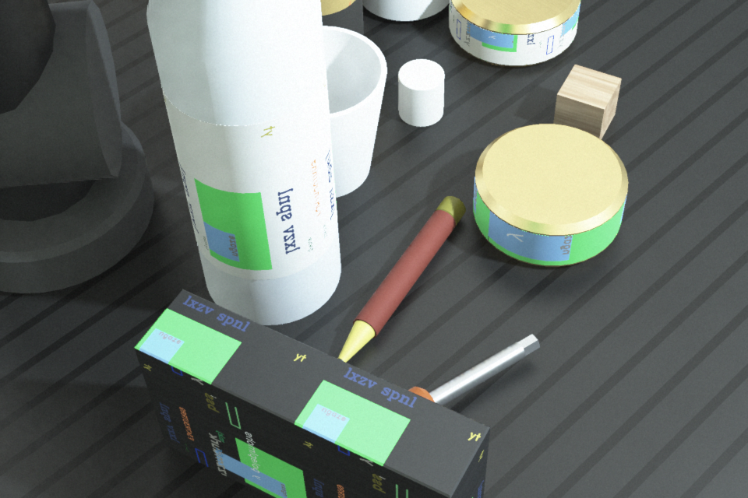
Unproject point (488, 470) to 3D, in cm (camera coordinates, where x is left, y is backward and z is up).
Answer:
(-5.6, -56.5, -10.8)

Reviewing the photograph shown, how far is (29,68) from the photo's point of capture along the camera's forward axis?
55.4 cm

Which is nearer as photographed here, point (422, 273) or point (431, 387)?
point (431, 387)

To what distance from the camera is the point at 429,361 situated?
60.7cm

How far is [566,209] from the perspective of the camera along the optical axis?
625 mm

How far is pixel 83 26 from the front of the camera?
57.5 cm

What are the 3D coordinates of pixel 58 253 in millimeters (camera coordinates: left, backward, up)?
(169, -619, -2)

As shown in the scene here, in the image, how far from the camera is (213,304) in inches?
20.65

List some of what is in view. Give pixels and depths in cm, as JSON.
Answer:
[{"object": "can", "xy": [549, 194], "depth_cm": 63.2}, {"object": "marker", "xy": [403, 275], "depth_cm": 62.6}]

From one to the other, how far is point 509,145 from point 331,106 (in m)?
0.114

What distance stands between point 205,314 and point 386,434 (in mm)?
103

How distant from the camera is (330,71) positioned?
68.2 cm

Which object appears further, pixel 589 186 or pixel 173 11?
pixel 589 186

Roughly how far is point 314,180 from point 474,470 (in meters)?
0.162

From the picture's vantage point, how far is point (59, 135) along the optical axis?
573 millimetres

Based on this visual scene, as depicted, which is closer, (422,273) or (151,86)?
(422,273)

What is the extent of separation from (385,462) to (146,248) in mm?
249

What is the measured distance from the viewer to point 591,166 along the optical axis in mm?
645
